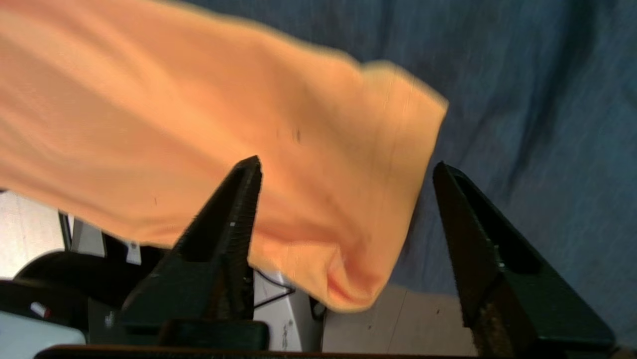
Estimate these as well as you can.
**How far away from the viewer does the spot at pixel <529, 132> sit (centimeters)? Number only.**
13.7

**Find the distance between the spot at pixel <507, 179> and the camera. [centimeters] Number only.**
14.7

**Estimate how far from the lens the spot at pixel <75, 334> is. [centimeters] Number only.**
31.5

